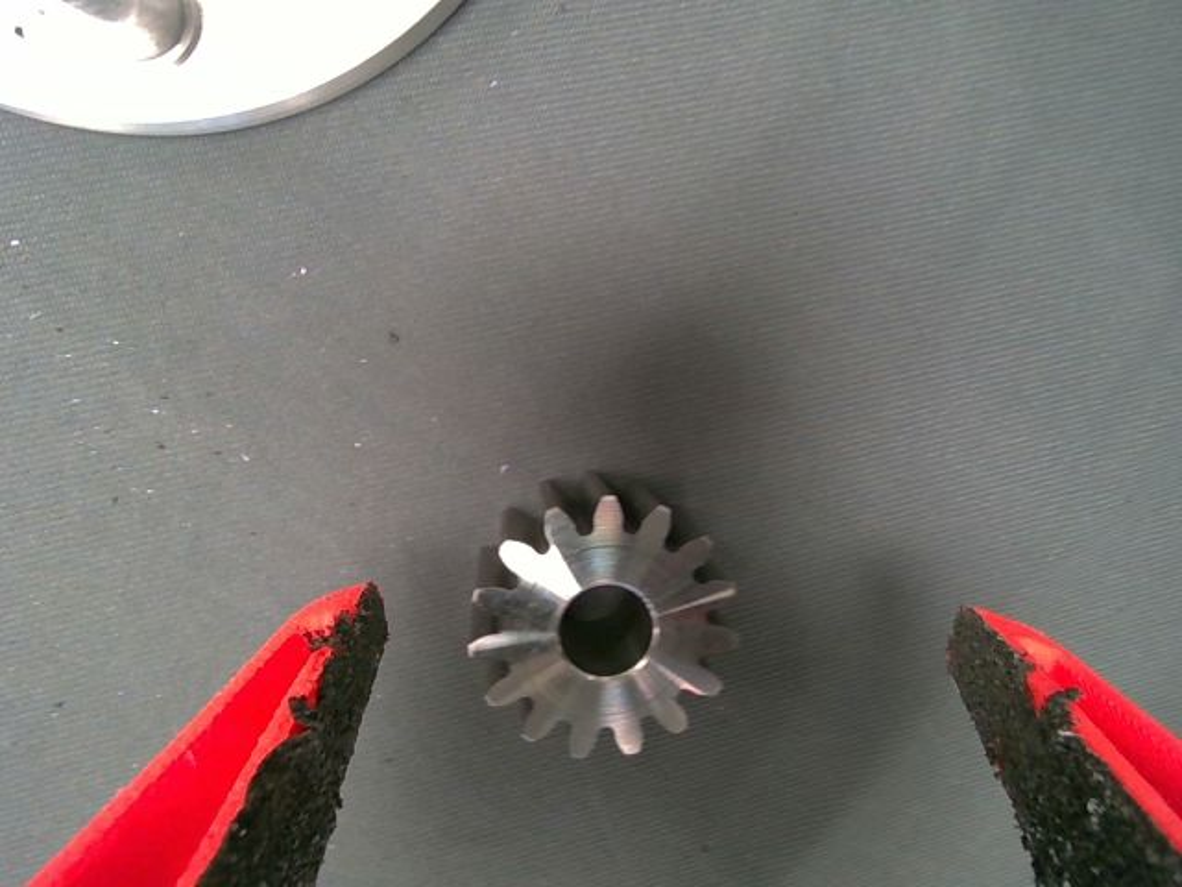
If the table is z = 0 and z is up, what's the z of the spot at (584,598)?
Its height is 1.8 centimeters.
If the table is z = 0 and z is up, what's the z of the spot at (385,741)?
It's 0.0 centimeters up.
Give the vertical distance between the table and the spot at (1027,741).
Its height is 5.8 centimeters.
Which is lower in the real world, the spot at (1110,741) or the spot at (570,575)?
The spot at (570,575) is lower.
